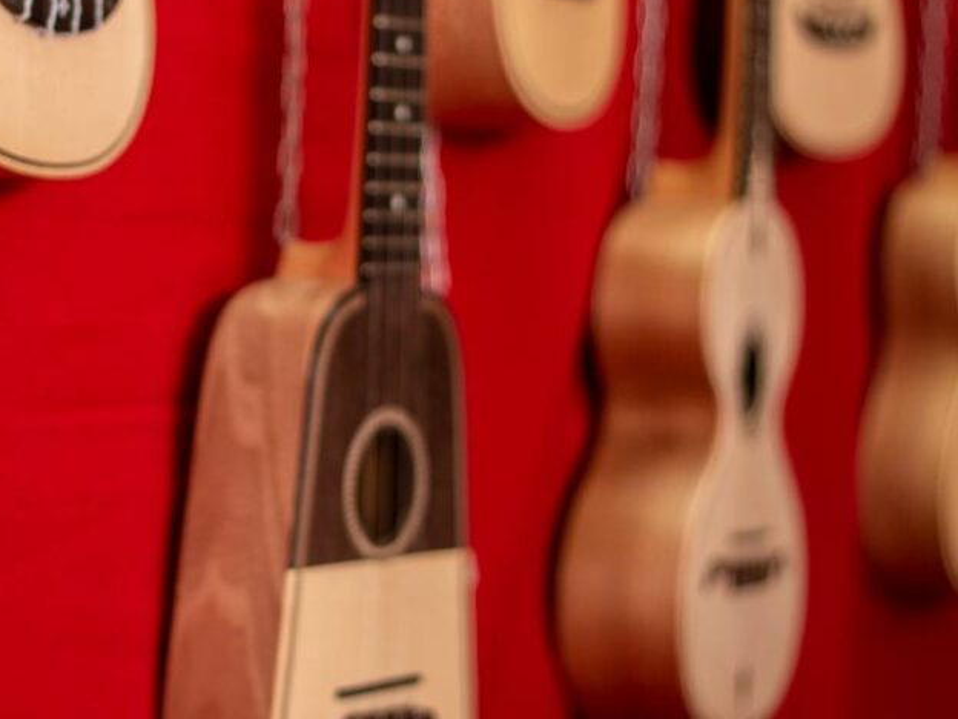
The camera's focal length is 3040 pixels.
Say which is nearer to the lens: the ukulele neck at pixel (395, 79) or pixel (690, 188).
the ukulele neck at pixel (395, 79)

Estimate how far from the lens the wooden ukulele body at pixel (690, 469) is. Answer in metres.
1.71 m

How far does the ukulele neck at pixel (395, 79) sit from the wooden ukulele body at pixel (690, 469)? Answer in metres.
0.35 m

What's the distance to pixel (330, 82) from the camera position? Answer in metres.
1.60 m

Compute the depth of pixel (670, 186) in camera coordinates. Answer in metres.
1.77 m

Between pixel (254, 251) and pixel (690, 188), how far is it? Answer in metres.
0.34 m

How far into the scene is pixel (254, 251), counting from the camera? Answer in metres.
1.56 m

